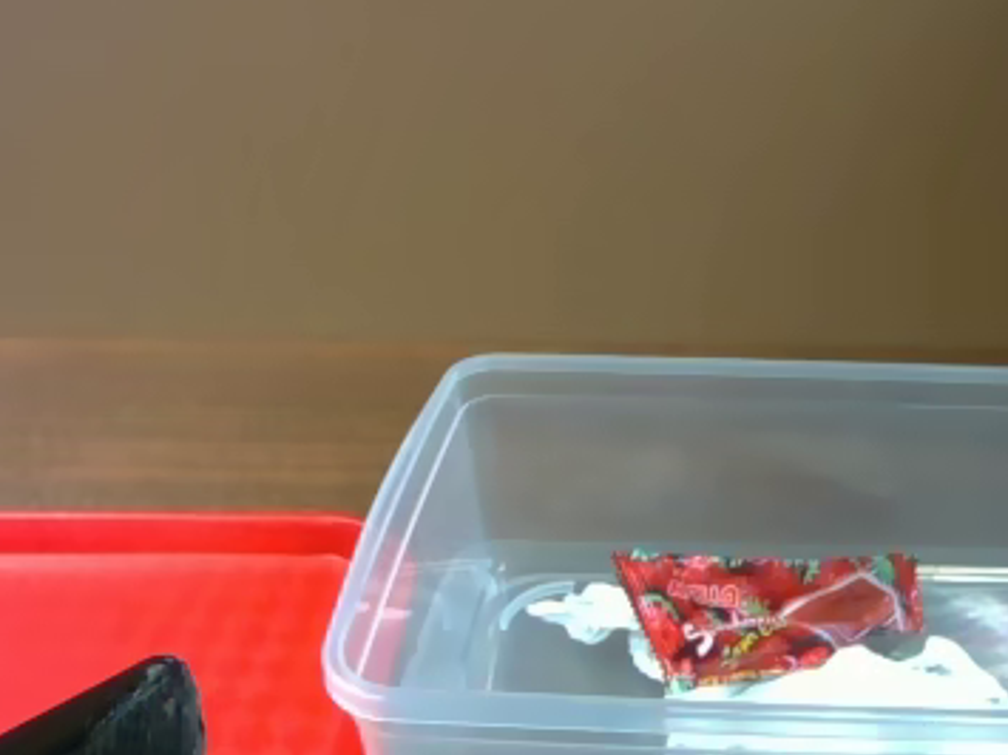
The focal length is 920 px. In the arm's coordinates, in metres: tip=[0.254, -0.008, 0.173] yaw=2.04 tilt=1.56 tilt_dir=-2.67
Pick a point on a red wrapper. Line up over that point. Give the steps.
Red wrapper: pixel (748, 620)
Spot straight below the gripper: below the image
Error right in the image ≈ 0.040 m
Error up in the image ≈ 0.184 m
Image right, in the arm's axes = (cos(yaw), sin(yaw)) = (cos(2.04), sin(2.04)) = (-0.452, 0.892)
Image up, in the arm's axes = (-sin(yaw), cos(yaw)) = (-0.892, -0.452)
Move = error right × image right + error up × image up = 0.040 × (-0.452, 0.892) + 0.184 × (-0.892, -0.452) = (-0.182, -0.047) m
New position = tip + move = (0.254, -0.008) + (-0.182, -0.047) = (0.072, -0.055) m
Length of the move = √((-0.182)² + (-0.047)²) = 0.188 m
Lined up to begin with (within 0.02 m)? 0.188 ≥ 0.02, so no
